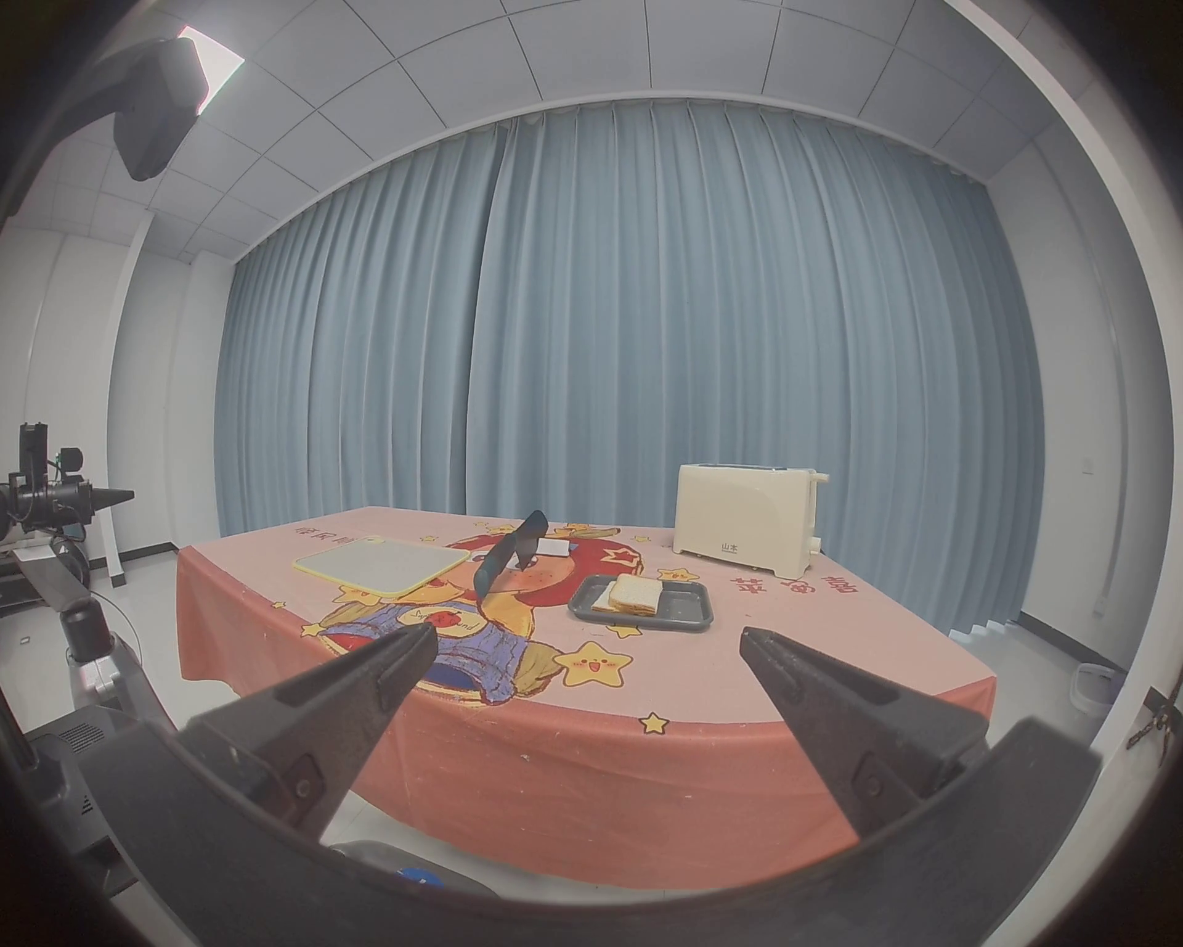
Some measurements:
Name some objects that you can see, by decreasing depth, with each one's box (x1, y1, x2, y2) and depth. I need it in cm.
- cream toaster: [673, 464, 829, 580]; 45.0 cm
- white cutting board: [293, 536, 471, 598]; 42.6 cm
- dark gray tray: [569, 575, 713, 632]; 35.7 cm
- bread slice: [609, 575, 663, 617]; 34.3 cm

